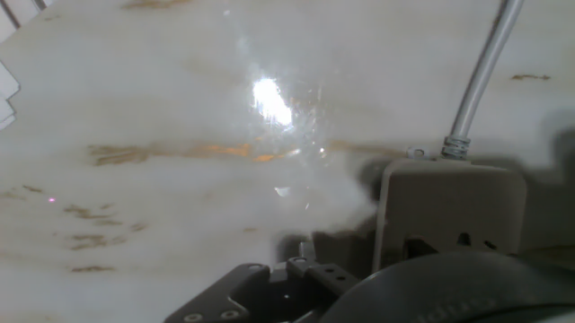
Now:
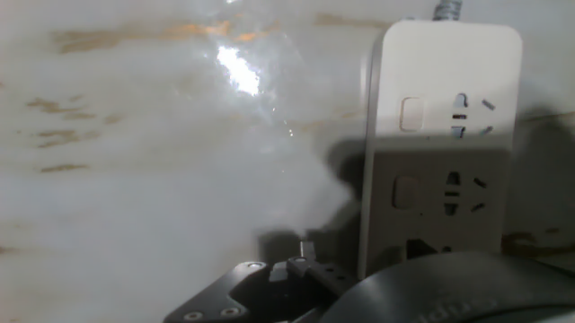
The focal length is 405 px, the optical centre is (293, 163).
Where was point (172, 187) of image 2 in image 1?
[188, 293]
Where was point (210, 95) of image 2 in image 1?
[229, 209]
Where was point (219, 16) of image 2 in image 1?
[241, 139]
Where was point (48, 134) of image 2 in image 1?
[80, 237]
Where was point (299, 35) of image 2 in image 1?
[314, 158]
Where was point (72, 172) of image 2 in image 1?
[98, 273]
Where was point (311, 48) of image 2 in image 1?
[324, 171]
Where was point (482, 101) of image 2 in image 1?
[487, 241]
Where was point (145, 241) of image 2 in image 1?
out of view
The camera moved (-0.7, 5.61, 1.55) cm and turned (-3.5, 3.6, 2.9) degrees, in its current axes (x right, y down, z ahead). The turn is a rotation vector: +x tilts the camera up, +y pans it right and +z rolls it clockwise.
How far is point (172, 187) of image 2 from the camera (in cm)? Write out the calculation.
Same point in image 1: (188, 293)
Lens distortion: small
Corrected for the turn = (188, 293) rotated by (3.5, -3.6, -2.9) degrees = (169, 274)
Disparity in y = 274 - 187 = 87 px
Pixels from centre = 274 - 163 = 111 px
Depth = (focal length · move down - pixels from centre · move ahead) / disparity = (405 · 5.61 - 111 · 1.55) / 87 = (2272.05 - 172.05) / 87 = 2100 / 87 = 24.1 cm
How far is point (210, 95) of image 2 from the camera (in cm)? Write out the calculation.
Same point in image 1: (229, 209)
Lens distortion: small
Corrected for the turn = (229, 209) rotated by (3.5, -3.6, -2.9) degrees = (205, 188)
Disparity in y = 188 - 95 = 93 px
Pixels from centre = 188 - 163 = 25 px
Depth = (focal length · move down - pixels from centre · move ahead) / disparity = (405 · 5.61 - 25 · 1.55) / 93 = (2272.05 - 38.75) / 93 = 2233.3 / 93 = 24.0 cm
